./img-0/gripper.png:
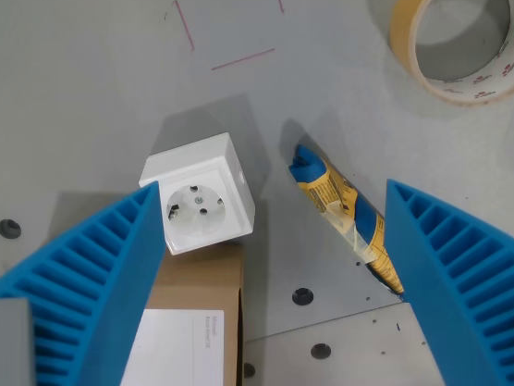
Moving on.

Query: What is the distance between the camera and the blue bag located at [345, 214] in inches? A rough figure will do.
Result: From the viewpoint of this photo, the blue bag located at [345, 214] is 16 inches away.
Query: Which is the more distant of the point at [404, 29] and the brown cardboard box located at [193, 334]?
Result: Comparing how far the point at [404, 29] and the brown cardboard box located at [193, 334] are from the camera, the farther is the brown cardboard box located at [193, 334].
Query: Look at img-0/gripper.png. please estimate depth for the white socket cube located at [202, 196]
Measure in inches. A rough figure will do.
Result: From the lens, the white socket cube located at [202, 196] is about 15 inches away.
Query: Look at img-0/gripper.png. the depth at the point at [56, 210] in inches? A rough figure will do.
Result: The z-distance from the camera to the point at [56, 210] is 17 inches.
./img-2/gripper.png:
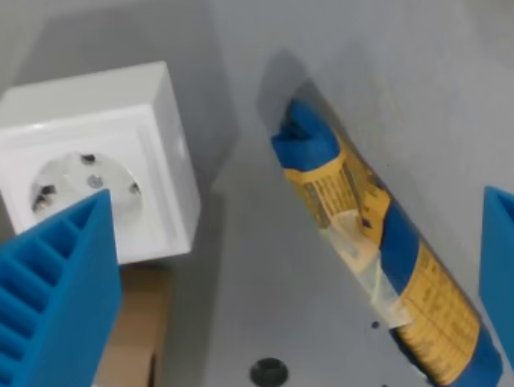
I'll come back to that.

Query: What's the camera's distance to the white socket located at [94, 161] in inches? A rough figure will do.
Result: Seen from the camera, the white socket located at [94, 161] lies at a depth of 13 inches.
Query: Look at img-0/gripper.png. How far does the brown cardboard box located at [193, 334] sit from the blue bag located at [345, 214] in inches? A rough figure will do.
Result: Between the blue bag located at [345, 214] and the brown cardboard box located at [193, 334], the distance is 5 inches.
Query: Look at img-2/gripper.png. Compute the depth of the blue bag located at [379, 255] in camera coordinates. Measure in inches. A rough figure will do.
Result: The photo places the blue bag located at [379, 255] at a depth of 14 inches.
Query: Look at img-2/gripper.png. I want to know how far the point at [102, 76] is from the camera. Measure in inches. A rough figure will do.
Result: The point at [102, 76] is at a depth of 14 inches.
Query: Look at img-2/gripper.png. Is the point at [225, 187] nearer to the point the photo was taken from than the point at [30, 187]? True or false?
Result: false
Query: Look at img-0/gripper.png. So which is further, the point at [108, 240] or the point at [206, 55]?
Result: Of the point at [108, 240] and the point at [206, 55], the one with the larger depth is the point at [206, 55].
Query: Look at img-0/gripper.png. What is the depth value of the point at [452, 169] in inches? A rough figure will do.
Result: The camera is separated from the point at [452, 169] by 16 inches.
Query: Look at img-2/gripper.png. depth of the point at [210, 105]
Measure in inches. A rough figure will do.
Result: The scene depth at the point at [210, 105] is 14 inches.
